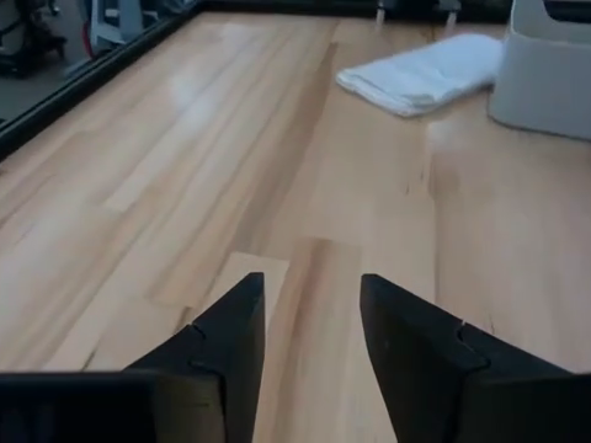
Prompt: how far left right up down to get on the tupperware at (587, 74)
A rough figure will do.
Response: 246mm right, then 61mm up

Prompt: Side of the cloth at (421, 71) with respect to the end effector: left or right?
Response: Right

Prompt: vertical offset of the cloth at (421, 71) from the tool axis in the tool frame? A rough figure will do.
Response: 65mm up

